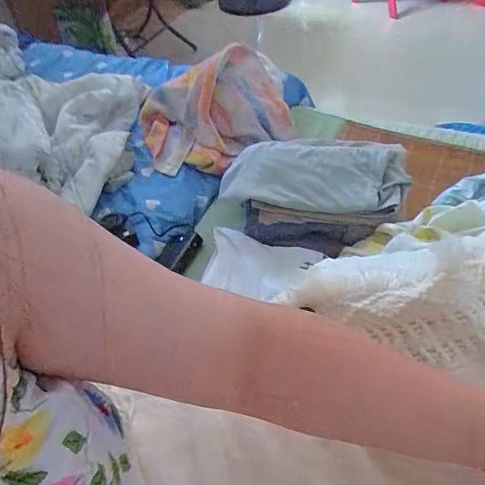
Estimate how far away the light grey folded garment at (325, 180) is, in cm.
76.3
